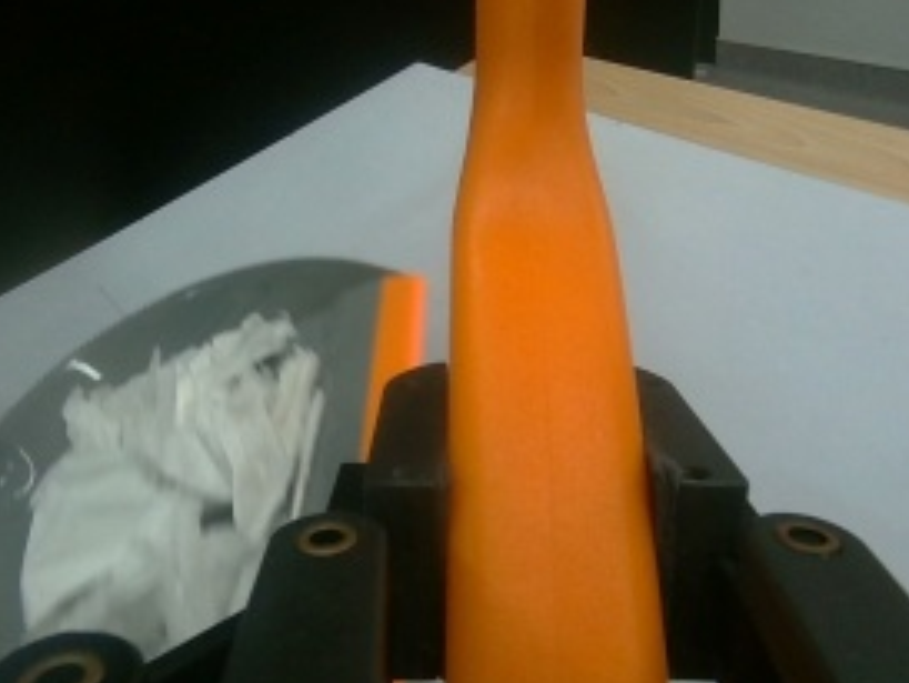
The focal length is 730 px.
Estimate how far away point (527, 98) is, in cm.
11.4
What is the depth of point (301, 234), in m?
0.419
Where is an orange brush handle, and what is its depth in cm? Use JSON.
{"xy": [554, 651], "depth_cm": 7.3}
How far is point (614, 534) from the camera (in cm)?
7.8
